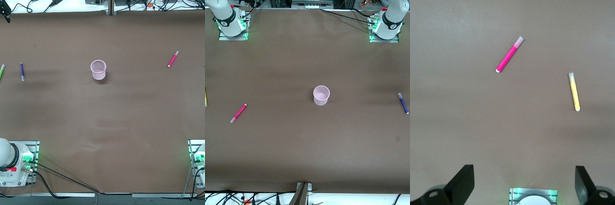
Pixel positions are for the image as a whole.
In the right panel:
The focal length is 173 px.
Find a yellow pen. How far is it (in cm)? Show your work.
Location: (574, 92)
Opposite edges: (570, 73), (578, 111)
Apparent size = √((578 − 570)² + (111 − 73)²) = 39 px
Real size ≈ 13.2 cm
Depth = focal length × real size / apparent size = 173 × 13.2 / 39 = 58.6 cm
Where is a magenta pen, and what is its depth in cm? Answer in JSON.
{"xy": [509, 54], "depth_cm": 53.9}
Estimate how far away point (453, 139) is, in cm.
63.0
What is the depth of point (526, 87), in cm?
57.9
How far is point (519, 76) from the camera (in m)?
0.568
